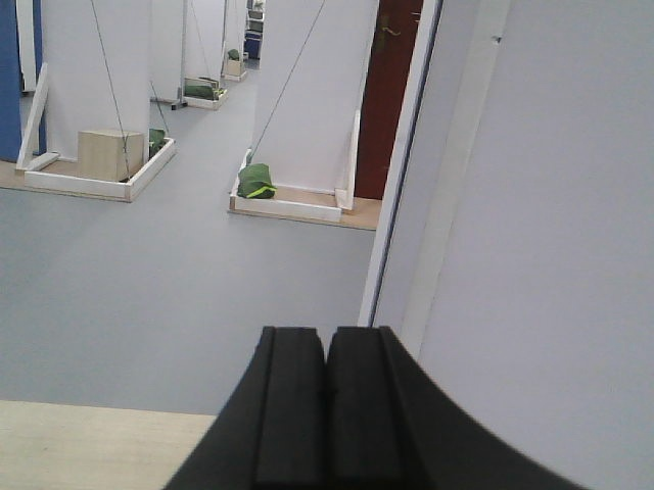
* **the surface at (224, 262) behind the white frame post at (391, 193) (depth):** 1.63m
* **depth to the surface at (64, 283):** 1.86m
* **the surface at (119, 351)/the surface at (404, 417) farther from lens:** The surface at (119, 351)
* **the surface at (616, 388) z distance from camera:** 0.63m
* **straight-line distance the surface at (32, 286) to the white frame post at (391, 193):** 1.69m
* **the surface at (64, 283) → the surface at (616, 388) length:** 1.80m
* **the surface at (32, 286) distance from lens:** 1.81m
